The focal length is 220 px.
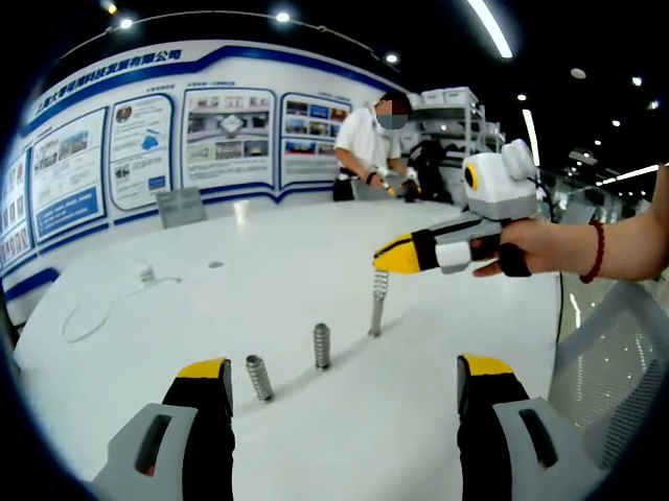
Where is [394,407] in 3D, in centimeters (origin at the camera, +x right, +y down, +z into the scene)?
(5.1, 14.2, 16.7)

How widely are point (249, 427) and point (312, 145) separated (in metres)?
2.57

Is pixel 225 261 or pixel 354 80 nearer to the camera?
pixel 225 261

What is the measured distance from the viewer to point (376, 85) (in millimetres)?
2477

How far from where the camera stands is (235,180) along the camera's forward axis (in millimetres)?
1915

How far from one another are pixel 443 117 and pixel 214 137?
2543 millimetres

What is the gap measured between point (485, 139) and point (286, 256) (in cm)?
347.4

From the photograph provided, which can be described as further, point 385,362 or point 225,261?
point 225,261

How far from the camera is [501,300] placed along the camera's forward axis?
0.33m

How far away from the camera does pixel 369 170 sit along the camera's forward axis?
1367mm

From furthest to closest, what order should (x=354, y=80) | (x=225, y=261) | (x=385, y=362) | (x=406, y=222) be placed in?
(x=354, y=80) → (x=406, y=222) → (x=225, y=261) → (x=385, y=362)

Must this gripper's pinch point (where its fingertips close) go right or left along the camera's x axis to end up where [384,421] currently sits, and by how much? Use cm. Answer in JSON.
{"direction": "right", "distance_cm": 3.5}

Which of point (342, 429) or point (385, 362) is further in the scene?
point (385, 362)

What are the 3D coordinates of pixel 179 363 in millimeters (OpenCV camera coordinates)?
(-191, 129, 188)

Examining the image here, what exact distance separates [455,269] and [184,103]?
2.34 meters

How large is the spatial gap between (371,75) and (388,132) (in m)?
1.91

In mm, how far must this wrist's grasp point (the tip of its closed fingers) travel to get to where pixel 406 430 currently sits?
111

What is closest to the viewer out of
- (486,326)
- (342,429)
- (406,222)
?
(342,429)

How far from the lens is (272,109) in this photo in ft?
6.03

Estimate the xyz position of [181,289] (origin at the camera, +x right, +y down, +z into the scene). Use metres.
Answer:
(-0.305, 0.065, 0.342)

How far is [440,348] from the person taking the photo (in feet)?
0.78

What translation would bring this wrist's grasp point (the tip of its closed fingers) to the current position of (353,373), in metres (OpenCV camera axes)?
(0.011, 0.066, 0.095)

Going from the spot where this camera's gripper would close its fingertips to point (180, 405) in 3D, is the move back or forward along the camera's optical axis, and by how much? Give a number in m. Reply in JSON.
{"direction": "back", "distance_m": 0.062}

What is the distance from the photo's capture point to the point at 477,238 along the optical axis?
6.87 inches

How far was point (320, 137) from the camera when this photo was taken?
2.30m

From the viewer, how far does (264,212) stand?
1039mm

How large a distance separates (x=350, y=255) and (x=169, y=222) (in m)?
1.60
